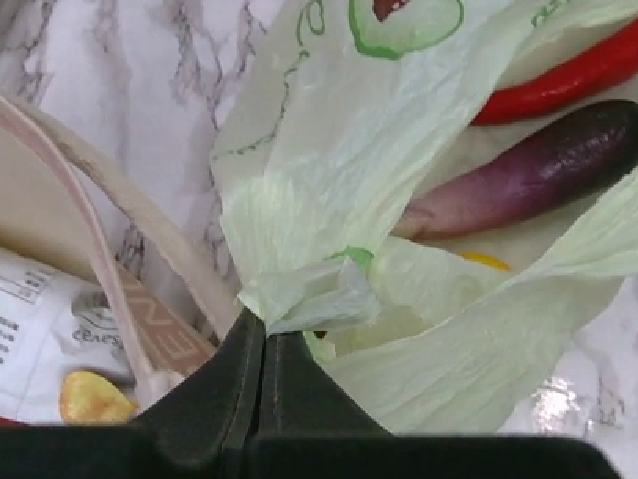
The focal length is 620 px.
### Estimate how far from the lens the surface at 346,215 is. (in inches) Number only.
6.9

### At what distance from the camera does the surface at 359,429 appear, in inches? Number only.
3.0

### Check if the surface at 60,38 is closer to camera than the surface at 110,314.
No

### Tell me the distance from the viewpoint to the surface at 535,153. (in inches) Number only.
13.6

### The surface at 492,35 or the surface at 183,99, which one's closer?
surface at 492,35

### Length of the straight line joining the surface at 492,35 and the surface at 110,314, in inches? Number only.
8.5

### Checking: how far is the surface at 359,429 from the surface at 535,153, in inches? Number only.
11.8

